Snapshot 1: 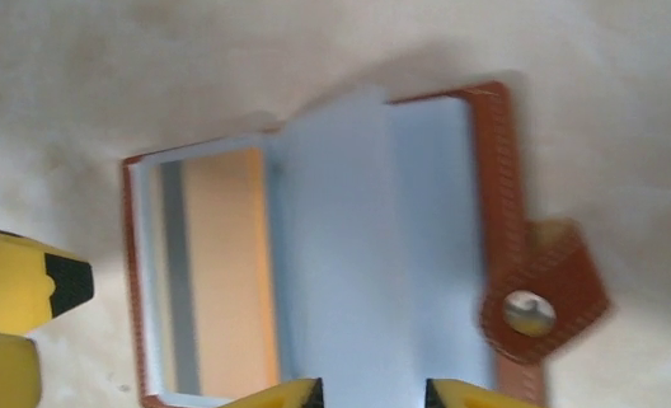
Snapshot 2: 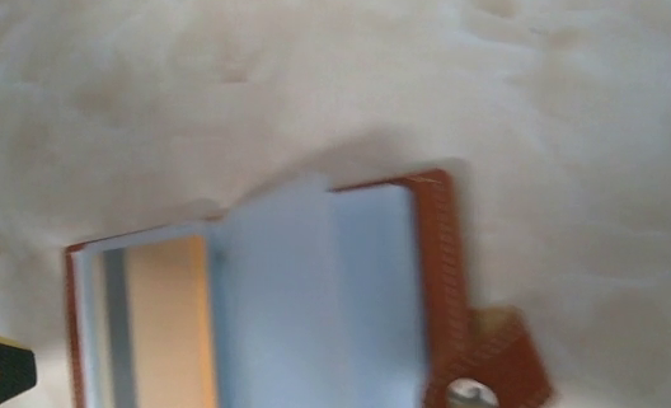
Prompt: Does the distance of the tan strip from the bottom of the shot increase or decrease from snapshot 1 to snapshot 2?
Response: decrease

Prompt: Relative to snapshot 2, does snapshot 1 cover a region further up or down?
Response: down

